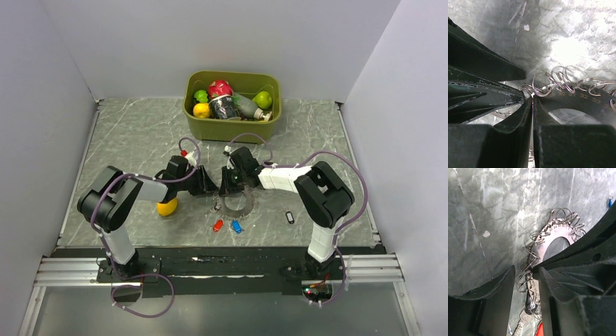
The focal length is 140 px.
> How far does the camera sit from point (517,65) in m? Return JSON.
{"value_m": 0.155}
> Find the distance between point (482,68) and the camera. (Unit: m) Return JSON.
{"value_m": 0.140}
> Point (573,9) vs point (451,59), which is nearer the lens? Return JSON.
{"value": "point (573,9)"}
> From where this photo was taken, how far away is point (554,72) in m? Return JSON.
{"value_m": 0.132}
